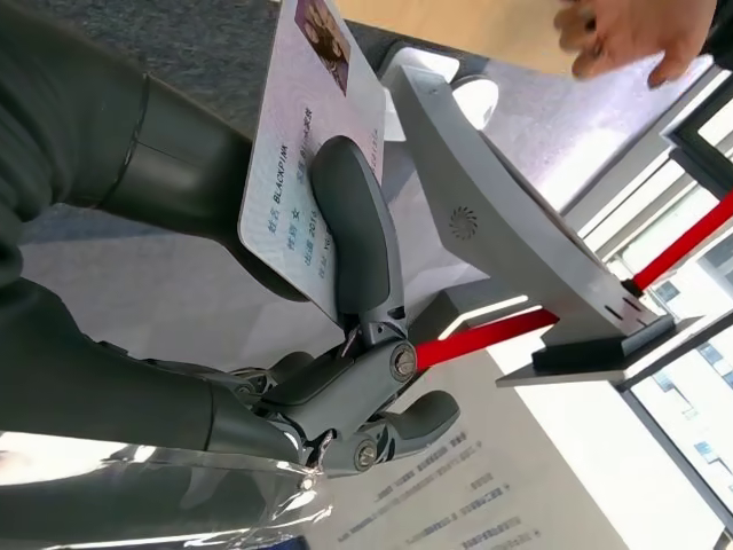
**Question:** Let me know the depth of point (x=722, y=287). [meters]
**Answer:** About 3.09m.

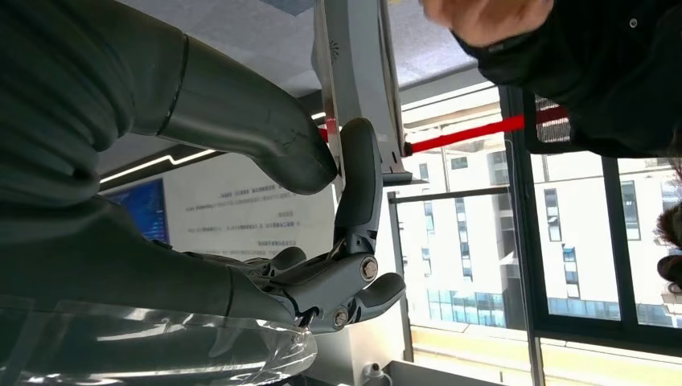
**Question:** Let me know the depth of point (x=446, y=235). [meters]
**Answer:** About 3.71m.

